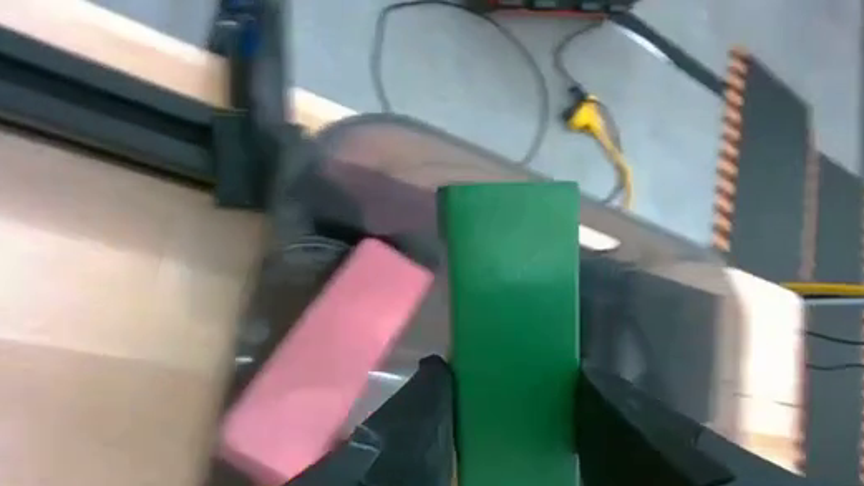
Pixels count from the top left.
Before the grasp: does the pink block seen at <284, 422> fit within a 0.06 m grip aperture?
yep

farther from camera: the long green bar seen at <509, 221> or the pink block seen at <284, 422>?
The pink block.

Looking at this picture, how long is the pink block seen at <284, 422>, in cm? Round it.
It's 7 cm long.

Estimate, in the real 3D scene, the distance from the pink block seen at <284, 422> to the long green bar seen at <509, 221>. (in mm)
Estimated: 85 mm.

